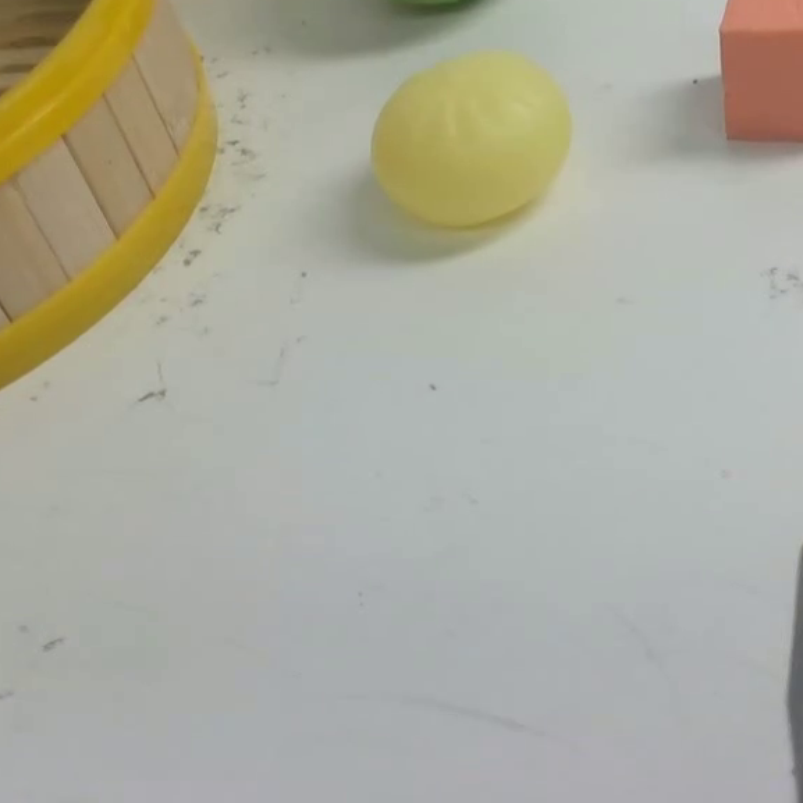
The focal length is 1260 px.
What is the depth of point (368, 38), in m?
0.415
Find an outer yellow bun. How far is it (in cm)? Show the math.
Location: (473, 123)
Edge pixels: (379, 180), (566, 100)
Span in pixels = sqrt((566 - 379)^2 + (180 - 100)^2) = 203 px
Real span: about 5.2 cm
Depth = focal length * real span / span in pixels = 1260 * 5.2 / 203 = 32.3 cm
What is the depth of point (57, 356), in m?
0.336
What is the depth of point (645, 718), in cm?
22.6
